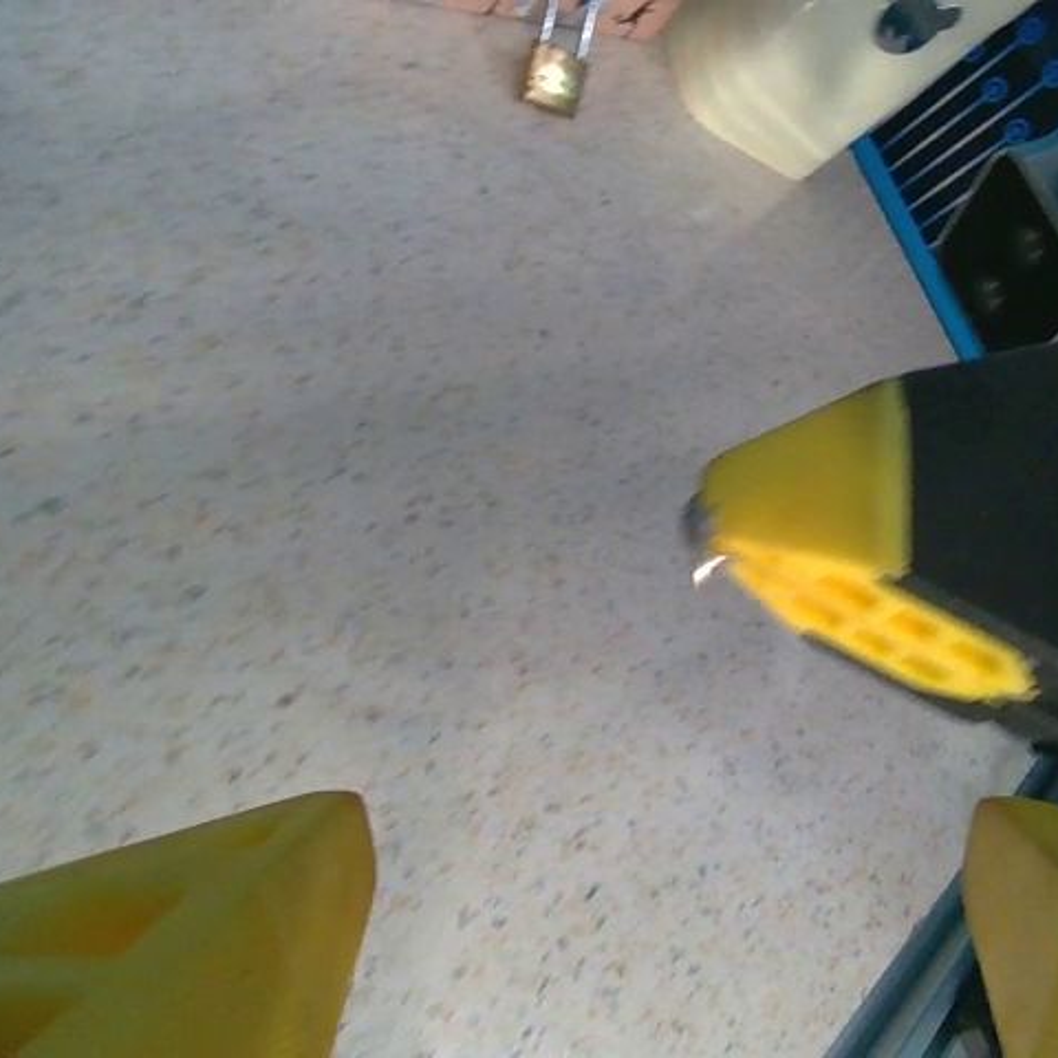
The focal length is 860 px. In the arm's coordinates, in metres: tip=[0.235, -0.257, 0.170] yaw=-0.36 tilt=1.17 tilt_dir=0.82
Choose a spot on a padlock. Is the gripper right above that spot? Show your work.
Padlock: pixel (556, 76)
Going straight down, the gripper lands at: (210, 945)
Offset right in the image ≈ 0.046 m
Offset up in the image ≈ 0.363 m
Image right, in the arm's axes = (cos(yaw), sin(yaw)) = (cos(-0.36), sin(-0.36)) = (0.936, -0.352)
Image up, in the arm's axes = (-sin(yaw), cos(yaw)) = (0.352, 0.936)
Move = offset right × image right + offset up × image up = 0.046 × (0.936, -0.352) + 0.363 × (0.352, 0.936) = (0.171, 0.324) m
Target = tip + move = (0.235, -0.257) + (0.171, 0.324) = (0.406, 0.067) m
Length of the move = √(0.171² + 0.324²) = 0.366 m
Lined up (within 0.02 m)? 0.366 ≥ 0.02, so no
